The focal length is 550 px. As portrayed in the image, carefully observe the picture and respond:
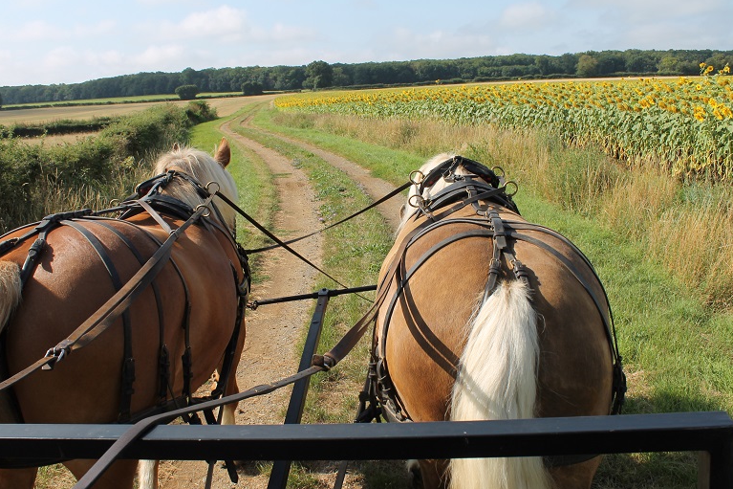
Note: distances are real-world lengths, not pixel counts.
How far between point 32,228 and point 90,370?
2.82 ft

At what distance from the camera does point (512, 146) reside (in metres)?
11.9

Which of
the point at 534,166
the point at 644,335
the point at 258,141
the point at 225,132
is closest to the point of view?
the point at 644,335

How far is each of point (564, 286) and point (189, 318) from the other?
1.72 meters

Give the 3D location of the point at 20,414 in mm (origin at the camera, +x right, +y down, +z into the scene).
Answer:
(-1343, 660, 2072)

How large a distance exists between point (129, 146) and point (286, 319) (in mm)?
13845

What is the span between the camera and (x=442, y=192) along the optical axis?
3317 millimetres

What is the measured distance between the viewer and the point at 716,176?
8.40 m

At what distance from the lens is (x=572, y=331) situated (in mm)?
2034

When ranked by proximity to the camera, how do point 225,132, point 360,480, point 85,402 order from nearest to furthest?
point 85,402
point 360,480
point 225,132

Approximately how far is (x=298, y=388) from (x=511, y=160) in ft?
32.6

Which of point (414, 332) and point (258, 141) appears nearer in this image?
point (414, 332)

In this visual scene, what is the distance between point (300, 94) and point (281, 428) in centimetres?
7077

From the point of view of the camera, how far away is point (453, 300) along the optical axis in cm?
216

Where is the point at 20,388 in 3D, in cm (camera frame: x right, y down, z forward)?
(-132, 55, 203)

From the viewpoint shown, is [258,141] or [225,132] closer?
[258,141]

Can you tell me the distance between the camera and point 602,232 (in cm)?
745

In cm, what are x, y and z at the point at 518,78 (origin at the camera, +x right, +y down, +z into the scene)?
(1554, -1692, 5742)

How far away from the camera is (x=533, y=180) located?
34.2ft

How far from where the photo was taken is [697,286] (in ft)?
18.2

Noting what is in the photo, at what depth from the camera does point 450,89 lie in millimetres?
28608

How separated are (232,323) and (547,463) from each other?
6.50ft
